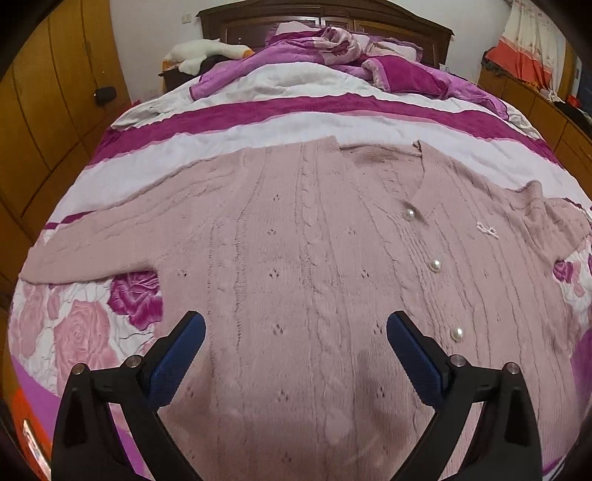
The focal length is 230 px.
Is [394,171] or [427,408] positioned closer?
[427,408]

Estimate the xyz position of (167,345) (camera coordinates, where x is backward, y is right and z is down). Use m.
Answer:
(-0.073, -0.050, 0.038)

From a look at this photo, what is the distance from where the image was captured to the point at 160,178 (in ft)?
0.866

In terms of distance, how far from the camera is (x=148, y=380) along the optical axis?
54 mm

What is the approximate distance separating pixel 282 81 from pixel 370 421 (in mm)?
675

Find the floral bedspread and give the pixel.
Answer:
[84, 333]

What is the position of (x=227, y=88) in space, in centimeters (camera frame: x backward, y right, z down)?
(-51.6, -19.8, -46.2)

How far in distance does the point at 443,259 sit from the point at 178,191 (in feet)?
0.982

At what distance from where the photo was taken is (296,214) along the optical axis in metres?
0.220

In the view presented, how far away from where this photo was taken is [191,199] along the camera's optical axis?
0.778ft

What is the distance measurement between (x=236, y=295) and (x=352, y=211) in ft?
0.447

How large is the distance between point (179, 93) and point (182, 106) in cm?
7.7

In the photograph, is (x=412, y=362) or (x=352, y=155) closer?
(x=412, y=362)

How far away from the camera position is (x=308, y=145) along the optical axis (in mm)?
291

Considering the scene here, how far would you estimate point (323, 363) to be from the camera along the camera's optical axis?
13.9 cm

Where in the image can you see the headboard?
[321,18]

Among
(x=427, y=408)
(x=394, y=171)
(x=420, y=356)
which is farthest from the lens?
(x=394, y=171)

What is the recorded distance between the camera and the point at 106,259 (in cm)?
20.2

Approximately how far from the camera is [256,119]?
382 millimetres
